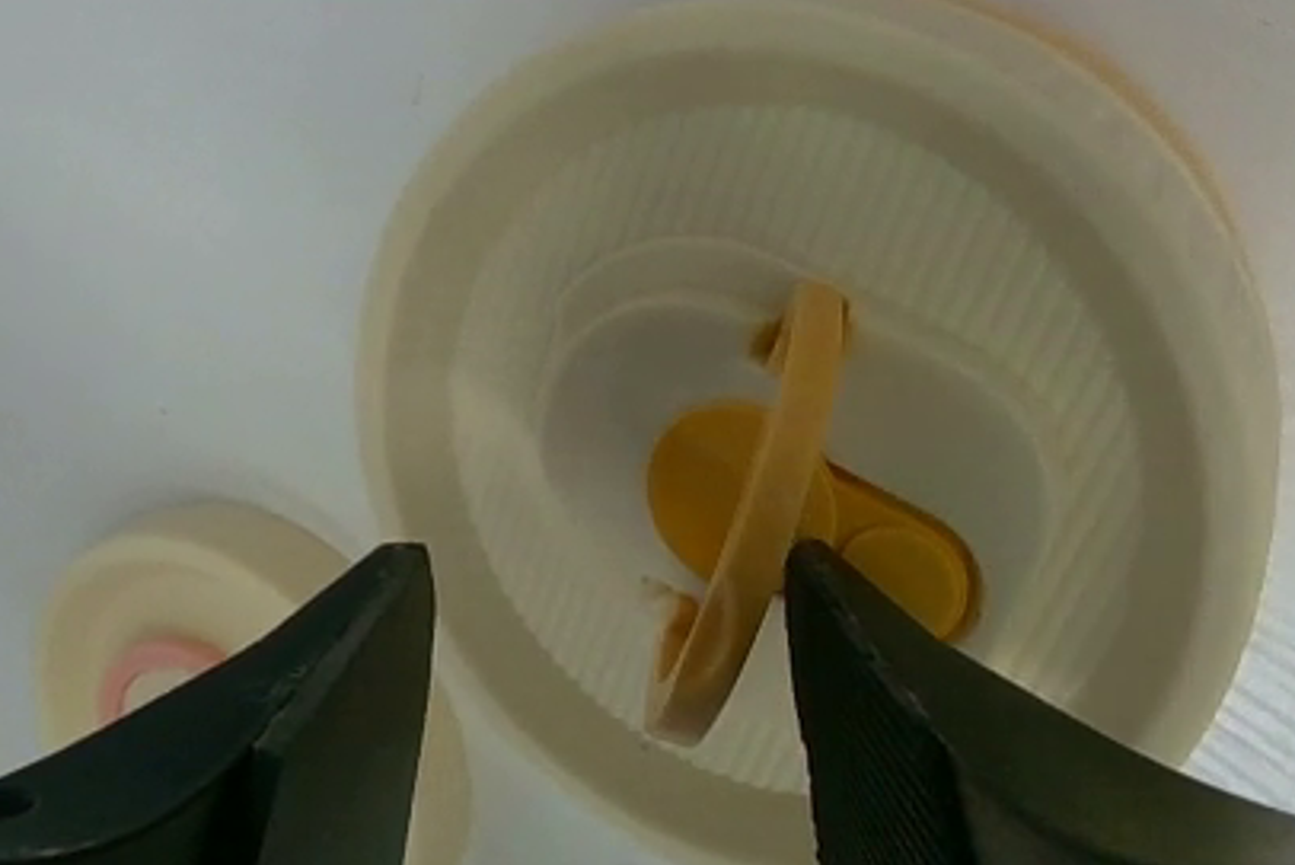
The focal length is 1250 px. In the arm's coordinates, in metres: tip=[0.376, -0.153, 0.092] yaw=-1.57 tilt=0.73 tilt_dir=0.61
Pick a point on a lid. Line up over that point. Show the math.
Lid: at (1057, 413)
Where the gripper would land: (640, 544)
Gap right in the image: about 0.048 m
Gap up in the image: about 0.023 m
Image right, in the arm's axes = (cos(yaw), sin(yaw)) = (cos(-1.57), sin(-1.57)) = (0.001, -1.000)
Image up, in the arm's axes = (-sin(yaw), cos(yaw)) = (1.000, 0.001)
Move = gap right * image right + gap up * image up = 0.048 * (0.001, -1.000) + 0.023 * (1.000, 0.001) = (0.023, -0.048) m
Goal = tip + move = (0.376, -0.153) + (0.023, -0.048) = (0.399, -0.201) m
Distance to move = sqrt(0.023^2 + (-0.048)^2) = 0.053 m
Lined up before moving (within 0.02 m)? 0.053 >= 0.02, so no
